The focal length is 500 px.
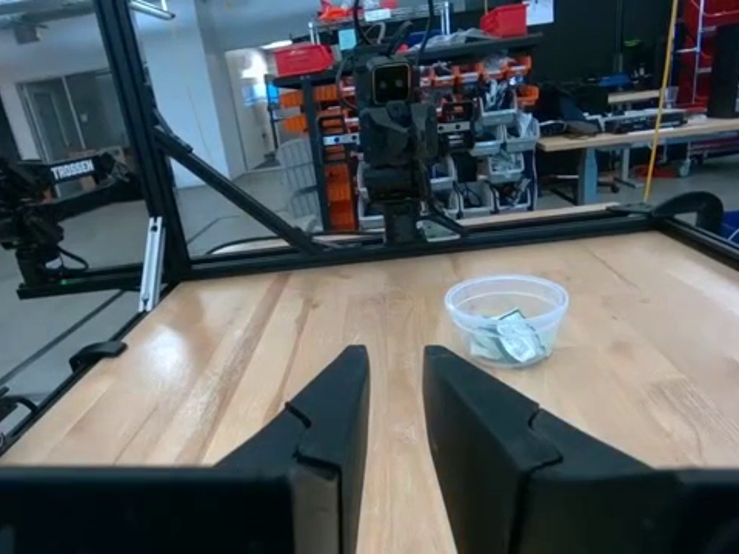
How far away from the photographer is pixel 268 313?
618mm

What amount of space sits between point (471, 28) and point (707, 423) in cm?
243.1

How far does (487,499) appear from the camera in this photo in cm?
7.2

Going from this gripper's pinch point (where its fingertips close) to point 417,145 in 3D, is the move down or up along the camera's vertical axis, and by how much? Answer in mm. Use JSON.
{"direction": "up", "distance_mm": 178}

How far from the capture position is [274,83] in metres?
2.30

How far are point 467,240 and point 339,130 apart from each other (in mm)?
1646

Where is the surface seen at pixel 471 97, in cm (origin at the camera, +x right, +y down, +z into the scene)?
(43.3, -76.4, 215.4)

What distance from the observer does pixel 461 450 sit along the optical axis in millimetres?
82

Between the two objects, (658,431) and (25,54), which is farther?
(25,54)

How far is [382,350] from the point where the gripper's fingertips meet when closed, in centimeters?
39.2

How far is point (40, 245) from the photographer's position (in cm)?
76.6

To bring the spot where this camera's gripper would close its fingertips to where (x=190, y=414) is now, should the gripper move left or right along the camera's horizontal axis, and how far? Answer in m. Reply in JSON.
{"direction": "left", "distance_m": 0.162}

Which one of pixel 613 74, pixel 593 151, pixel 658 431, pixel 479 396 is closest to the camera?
pixel 479 396

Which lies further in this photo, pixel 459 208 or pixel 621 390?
pixel 459 208

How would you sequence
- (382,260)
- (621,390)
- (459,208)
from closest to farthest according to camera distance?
(621,390)
(382,260)
(459,208)

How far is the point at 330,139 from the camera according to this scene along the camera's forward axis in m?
2.27

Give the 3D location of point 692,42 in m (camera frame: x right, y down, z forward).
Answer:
(2.081, -1.519, 3.317)

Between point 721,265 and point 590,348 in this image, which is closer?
point 590,348

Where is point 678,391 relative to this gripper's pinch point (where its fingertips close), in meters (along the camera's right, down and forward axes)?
(0.228, 0.068, 0.278)

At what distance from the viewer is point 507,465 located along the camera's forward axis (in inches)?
2.53

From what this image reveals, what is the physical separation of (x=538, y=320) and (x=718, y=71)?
248.2 centimetres

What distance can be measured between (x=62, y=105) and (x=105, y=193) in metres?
5.00

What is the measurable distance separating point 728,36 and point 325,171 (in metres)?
1.81

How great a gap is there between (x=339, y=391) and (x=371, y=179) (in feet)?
2.13

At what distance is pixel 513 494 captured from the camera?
63 millimetres

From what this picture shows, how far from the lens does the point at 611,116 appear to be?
2.42 metres

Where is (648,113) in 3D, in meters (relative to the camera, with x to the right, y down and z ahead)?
(1.247, -0.735, 2.289)
